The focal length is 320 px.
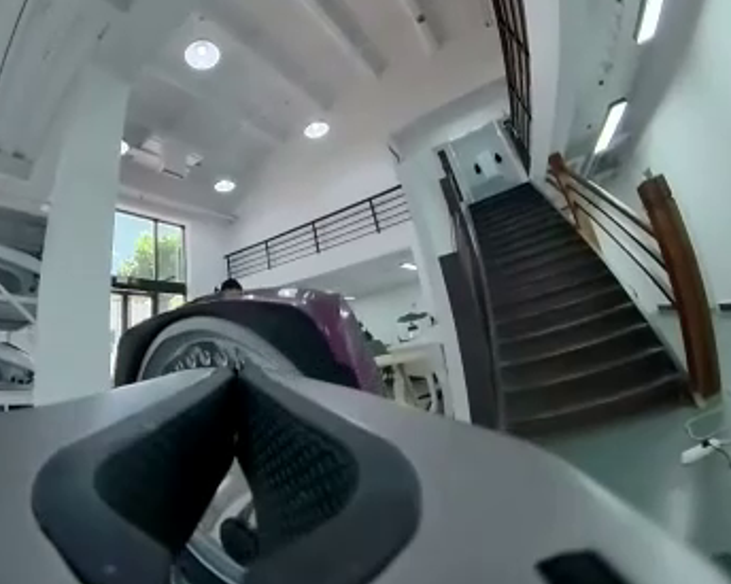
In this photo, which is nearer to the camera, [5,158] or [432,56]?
[5,158]

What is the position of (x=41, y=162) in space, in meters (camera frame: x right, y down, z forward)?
(-2.394, -0.892, 1.457)

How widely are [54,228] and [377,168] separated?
678.0cm

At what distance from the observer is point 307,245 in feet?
24.221

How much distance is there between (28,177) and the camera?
156.1 centimetres

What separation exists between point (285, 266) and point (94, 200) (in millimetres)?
6533

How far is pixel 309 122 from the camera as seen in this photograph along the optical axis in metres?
7.145

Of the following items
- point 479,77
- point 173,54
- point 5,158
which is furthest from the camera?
point 479,77

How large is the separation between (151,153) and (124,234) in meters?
2.197

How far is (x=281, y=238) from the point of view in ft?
24.795

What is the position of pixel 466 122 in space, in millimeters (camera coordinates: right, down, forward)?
(2426, -3548, 6744)

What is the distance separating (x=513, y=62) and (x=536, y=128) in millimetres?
858

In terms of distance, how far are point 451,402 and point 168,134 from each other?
7.116 meters

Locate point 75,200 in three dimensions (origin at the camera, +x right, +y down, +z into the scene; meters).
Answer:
(-1.159, -0.328, 0.911)

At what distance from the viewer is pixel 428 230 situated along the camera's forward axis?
234.5cm

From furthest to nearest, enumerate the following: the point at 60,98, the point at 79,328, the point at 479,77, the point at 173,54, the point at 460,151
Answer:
the point at 460,151, the point at 479,77, the point at 173,54, the point at 60,98, the point at 79,328

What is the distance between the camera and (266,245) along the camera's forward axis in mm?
7726

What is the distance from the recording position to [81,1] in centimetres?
65.5

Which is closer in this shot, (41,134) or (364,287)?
(41,134)

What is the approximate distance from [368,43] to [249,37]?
2.647m

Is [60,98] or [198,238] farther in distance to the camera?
[198,238]

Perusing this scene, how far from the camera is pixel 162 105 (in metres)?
4.733

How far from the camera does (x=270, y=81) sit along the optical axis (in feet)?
18.301
